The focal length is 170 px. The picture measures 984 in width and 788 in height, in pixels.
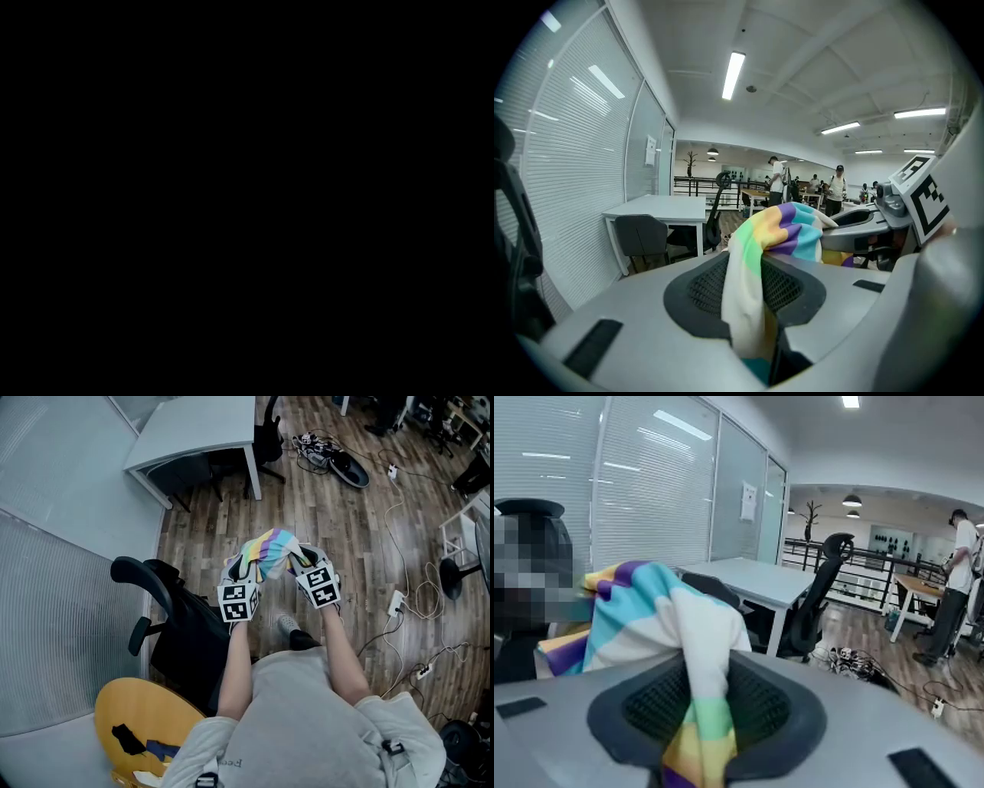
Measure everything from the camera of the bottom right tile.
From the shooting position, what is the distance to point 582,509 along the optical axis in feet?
2.292

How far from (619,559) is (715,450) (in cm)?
134.6

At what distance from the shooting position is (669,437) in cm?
93.4

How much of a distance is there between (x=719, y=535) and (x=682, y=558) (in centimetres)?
52.4

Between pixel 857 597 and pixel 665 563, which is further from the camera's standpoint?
pixel 857 597

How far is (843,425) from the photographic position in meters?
2.037

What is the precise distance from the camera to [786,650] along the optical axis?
1.139 metres

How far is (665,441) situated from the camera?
3.054ft

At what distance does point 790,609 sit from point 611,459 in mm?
1520

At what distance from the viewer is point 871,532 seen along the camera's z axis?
15.361ft

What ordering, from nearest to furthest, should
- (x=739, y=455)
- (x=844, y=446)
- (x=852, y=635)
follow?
(x=739, y=455)
(x=852, y=635)
(x=844, y=446)

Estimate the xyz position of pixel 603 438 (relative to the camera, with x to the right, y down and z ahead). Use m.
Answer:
(-0.799, -0.901, 0.602)

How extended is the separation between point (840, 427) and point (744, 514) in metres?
2.576

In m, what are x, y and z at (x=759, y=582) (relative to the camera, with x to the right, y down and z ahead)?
(0.143, -0.063, 1.235)

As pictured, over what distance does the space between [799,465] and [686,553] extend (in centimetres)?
287.0

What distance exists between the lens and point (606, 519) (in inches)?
32.97

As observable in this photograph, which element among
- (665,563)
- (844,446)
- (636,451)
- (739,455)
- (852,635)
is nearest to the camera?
(636,451)

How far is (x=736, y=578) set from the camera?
1298mm

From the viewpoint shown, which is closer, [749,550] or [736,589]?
[736,589]

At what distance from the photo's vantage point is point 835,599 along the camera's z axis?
3.072m

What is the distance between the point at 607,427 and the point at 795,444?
332.6cm

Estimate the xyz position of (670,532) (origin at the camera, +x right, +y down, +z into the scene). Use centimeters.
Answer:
(-54.6, -46.3, 126.6)

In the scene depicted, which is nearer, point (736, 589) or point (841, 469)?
point (736, 589)
